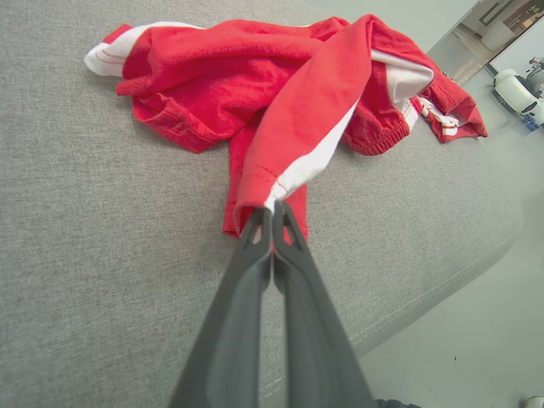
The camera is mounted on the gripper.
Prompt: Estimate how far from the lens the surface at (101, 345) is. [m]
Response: 0.121

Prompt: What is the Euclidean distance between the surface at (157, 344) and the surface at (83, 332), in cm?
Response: 3.3

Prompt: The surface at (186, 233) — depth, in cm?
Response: 15.6

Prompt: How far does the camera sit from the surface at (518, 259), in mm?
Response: 1110

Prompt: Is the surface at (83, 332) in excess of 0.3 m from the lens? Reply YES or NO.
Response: NO

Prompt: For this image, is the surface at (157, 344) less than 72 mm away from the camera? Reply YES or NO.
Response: NO

